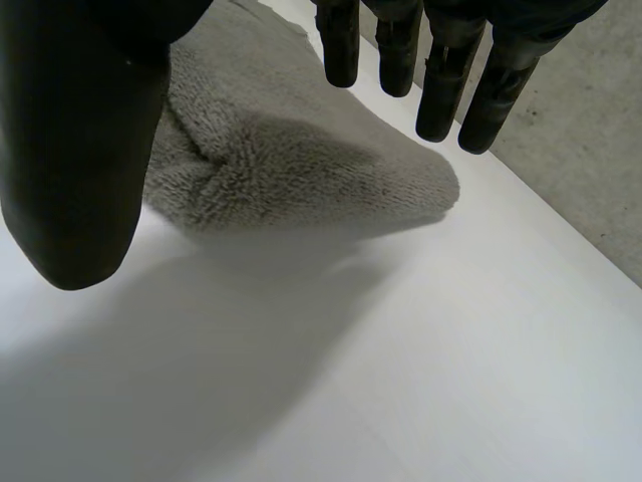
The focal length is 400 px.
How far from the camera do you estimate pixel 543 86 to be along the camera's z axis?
1.786 feet

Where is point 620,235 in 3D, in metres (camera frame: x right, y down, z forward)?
(0.418, -0.003, 0.540)

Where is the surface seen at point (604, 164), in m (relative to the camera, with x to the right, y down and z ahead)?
(0.388, -0.099, 0.529)

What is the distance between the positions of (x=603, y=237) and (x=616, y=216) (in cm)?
3.3

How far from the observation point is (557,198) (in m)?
0.571

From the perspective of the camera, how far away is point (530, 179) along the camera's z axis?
0.583 m

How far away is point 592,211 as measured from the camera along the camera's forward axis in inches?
21.67

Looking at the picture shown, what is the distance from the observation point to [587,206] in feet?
1.812

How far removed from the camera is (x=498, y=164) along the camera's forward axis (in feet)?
1.902

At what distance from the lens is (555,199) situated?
1.878 ft

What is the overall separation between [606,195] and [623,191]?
19mm

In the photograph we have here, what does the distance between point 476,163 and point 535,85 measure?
14.7cm

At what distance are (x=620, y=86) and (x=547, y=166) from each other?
124 millimetres

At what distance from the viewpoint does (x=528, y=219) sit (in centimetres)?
48.4

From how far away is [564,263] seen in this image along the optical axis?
0.444 meters

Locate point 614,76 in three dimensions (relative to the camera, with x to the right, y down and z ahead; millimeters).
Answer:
(378, -205, 499)
